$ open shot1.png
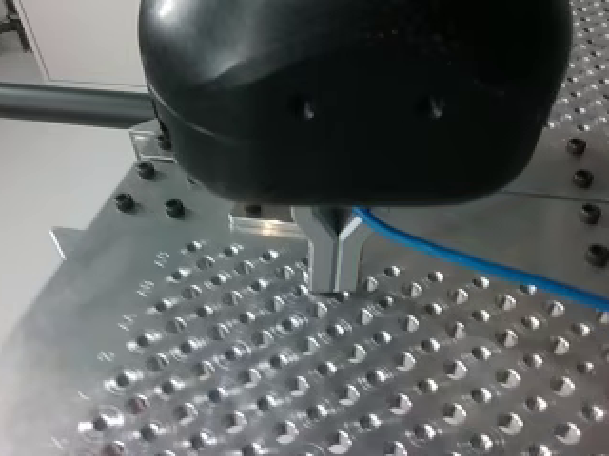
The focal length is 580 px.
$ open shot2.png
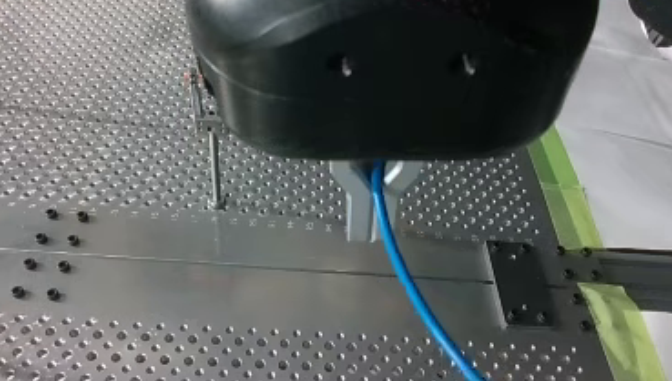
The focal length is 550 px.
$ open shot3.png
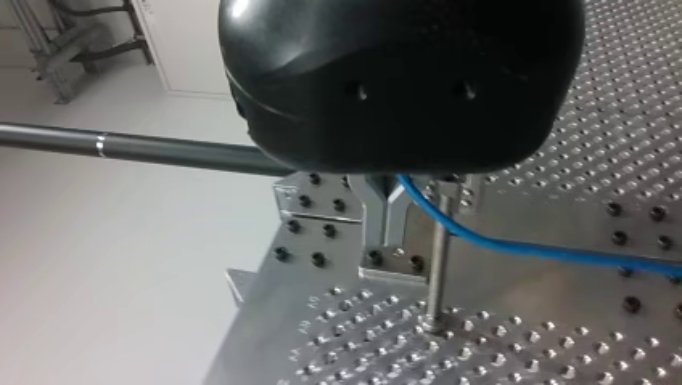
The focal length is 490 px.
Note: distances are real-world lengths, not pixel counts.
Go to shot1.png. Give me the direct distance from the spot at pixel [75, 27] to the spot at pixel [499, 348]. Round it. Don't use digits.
Sixty-eight inches
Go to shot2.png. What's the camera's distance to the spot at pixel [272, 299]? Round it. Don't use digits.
Twenty-one inches
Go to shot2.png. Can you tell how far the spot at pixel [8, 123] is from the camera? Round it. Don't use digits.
Twenty-five inches
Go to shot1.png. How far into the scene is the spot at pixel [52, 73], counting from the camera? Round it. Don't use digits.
Seventy inches
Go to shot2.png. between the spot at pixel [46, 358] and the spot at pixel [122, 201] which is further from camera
The spot at pixel [122, 201]
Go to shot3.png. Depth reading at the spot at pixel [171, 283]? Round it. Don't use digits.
Forty-nine inches
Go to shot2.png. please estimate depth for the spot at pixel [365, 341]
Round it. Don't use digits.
Twenty inches
